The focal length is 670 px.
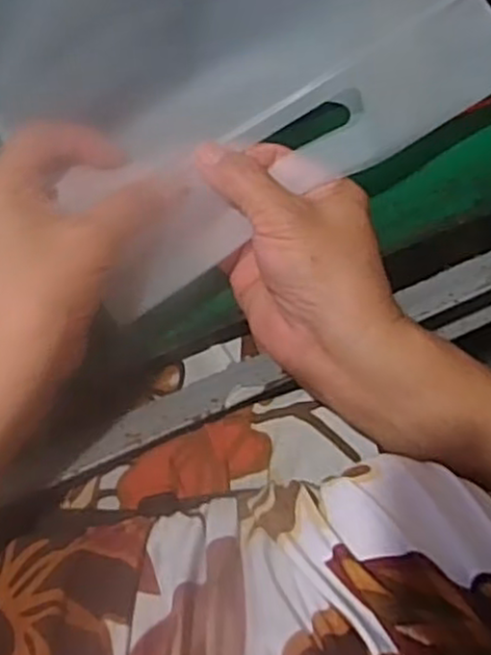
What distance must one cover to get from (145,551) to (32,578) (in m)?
0.046

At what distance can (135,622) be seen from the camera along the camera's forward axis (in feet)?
0.851

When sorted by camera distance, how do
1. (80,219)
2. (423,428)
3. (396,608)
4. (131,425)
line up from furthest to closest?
1. (131,425)
2. (423,428)
3. (80,219)
4. (396,608)

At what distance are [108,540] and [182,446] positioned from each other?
0.075 meters

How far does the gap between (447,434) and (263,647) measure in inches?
4.59

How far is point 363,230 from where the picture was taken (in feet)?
1.027

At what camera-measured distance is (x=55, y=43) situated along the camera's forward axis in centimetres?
29.6

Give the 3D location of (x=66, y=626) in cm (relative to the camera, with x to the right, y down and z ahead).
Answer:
(-6.7, 10.5, 26.0)

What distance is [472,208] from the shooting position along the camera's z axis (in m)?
0.408

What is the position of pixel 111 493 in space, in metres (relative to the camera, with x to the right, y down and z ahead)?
(-0.071, 0.082, 0.360)

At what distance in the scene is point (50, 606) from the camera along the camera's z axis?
10.56 inches

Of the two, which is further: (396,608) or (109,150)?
(109,150)

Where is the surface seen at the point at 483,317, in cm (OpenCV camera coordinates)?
(13.3, -1.1, 42.7)

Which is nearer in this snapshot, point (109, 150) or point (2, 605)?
point (2, 605)

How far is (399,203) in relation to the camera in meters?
0.394

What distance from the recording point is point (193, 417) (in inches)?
13.99

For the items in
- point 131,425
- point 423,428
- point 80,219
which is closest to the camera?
point 80,219

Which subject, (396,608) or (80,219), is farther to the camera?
(80,219)

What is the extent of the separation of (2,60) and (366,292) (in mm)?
198

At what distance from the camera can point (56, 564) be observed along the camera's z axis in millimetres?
283

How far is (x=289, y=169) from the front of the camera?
330 millimetres

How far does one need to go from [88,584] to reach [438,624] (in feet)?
0.400

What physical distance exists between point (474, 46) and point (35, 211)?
230 millimetres
